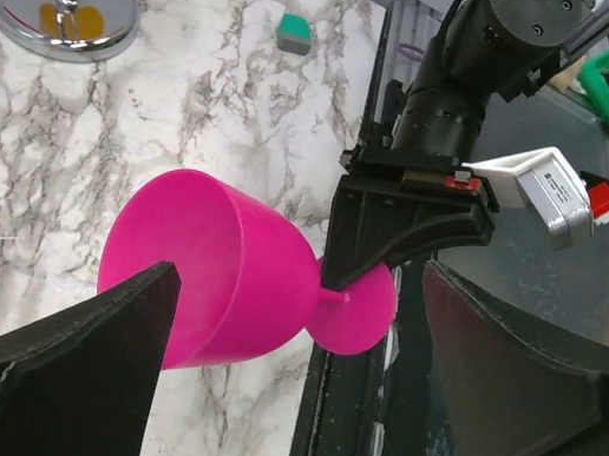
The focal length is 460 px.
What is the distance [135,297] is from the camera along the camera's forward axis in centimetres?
11.6

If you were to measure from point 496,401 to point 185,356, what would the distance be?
0.413 ft

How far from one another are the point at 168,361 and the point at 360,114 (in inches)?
20.41

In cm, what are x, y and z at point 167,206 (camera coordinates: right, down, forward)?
(-6.2, -1.0, 21.0)

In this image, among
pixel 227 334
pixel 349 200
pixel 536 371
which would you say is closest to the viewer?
pixel 536 371

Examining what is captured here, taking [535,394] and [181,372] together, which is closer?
[535,394]

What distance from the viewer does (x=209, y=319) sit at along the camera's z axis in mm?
202

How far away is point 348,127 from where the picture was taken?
62.0 centimetres

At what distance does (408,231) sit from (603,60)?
90.7 cm

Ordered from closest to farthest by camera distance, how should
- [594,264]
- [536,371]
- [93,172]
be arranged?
[536,371] → [93,172] → [594,264]

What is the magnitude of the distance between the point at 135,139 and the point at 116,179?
52 mm

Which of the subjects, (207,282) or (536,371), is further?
(207,282)

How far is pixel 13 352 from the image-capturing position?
8.1 cm

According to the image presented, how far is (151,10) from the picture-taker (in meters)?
0.558

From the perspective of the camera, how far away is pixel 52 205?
432 millimetres

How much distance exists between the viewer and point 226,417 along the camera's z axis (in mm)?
427

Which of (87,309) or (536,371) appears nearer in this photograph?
(536,371)

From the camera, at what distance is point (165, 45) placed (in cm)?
54.8

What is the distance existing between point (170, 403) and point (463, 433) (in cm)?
35.5

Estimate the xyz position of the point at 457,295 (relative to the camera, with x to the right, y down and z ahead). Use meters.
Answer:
(0.038, 0.017, 0.113)

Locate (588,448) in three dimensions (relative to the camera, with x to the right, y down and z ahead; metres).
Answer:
(0.038, 0.029, 0.060)

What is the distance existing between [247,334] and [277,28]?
534 mm

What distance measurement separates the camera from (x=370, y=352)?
51.0 cm
